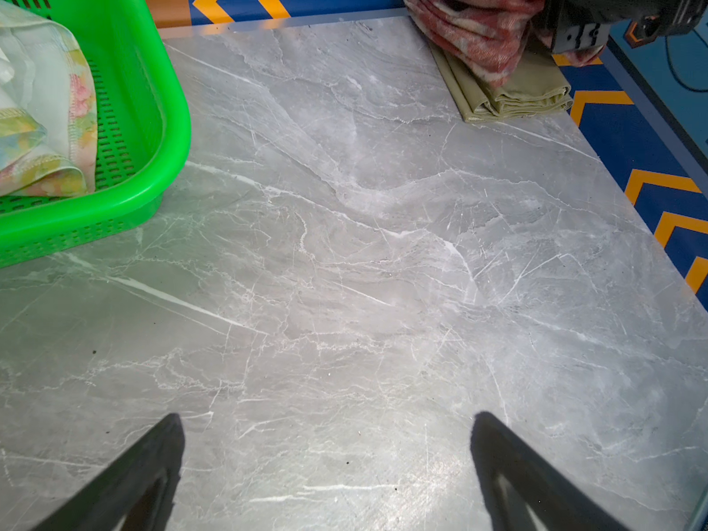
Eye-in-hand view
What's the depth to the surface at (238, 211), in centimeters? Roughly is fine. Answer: 28 cm.
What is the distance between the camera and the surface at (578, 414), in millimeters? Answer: About 354 mm from the camera.
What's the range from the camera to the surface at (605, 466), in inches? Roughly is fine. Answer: Somewhere near 14 in.
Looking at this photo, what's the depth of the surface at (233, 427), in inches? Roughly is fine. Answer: Somewhere near 9 in.
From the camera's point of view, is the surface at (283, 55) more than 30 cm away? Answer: Yes.
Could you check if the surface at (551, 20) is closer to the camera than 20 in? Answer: Yes.
